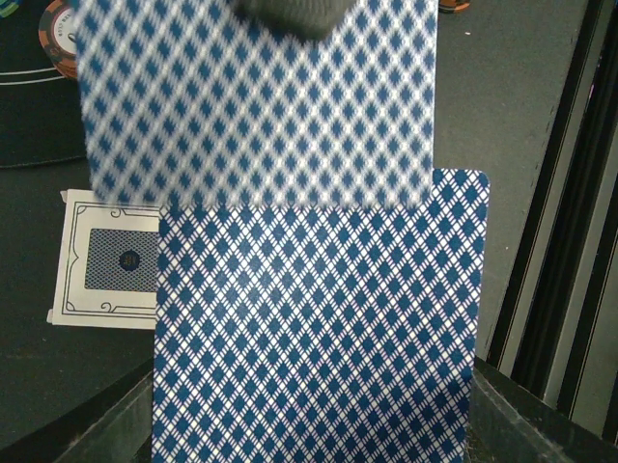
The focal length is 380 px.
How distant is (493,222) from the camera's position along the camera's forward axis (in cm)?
21.7

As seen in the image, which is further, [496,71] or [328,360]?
[496,71]

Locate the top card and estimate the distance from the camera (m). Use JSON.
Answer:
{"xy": [260, 106], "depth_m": 0.068}

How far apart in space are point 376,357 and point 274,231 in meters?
0.032

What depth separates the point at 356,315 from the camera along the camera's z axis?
7.5 centimetres

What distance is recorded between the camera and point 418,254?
7.6cm

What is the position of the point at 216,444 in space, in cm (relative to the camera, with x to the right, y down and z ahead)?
(-1.8, 4.2, 7.5)

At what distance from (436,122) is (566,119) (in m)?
0.084

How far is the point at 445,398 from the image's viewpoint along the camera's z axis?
78 millimetres

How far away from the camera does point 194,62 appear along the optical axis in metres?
0.065

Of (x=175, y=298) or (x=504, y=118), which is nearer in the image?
(x=175, y=298)

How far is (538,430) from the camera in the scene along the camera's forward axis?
0.062 metres

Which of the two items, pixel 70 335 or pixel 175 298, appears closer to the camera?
pixel 175 298

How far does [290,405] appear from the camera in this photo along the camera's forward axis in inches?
2.53

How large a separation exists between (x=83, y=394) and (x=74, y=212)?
92 mm

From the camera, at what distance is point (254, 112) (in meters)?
0.068

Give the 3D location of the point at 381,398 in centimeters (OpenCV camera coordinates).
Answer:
(1.5, 3.4, 7.7)

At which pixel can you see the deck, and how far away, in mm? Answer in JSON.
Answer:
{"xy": [319, 328], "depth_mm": 75}

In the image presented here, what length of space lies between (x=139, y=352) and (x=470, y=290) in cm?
17.3

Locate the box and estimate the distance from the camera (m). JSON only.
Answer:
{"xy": [100, 261], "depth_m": 0.177}
